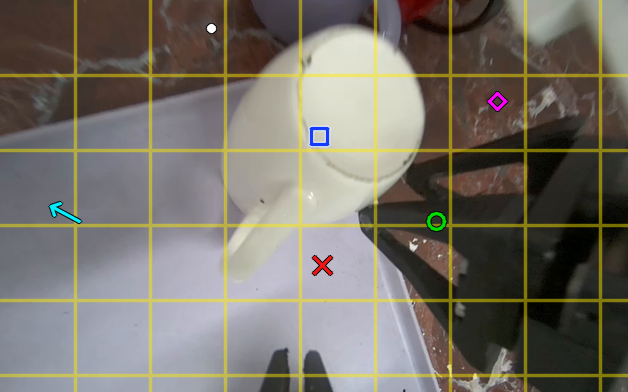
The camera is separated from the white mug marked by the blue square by 9.6 cm.
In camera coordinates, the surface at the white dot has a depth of 19.1 cm.
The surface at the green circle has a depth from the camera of 10.9 cm.
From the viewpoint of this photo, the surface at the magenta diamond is 29.2 cm away.
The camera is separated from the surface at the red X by 20.2 cm.
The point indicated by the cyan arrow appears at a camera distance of 14.6 cm.
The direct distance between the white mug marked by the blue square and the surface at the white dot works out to 14.5 cm.
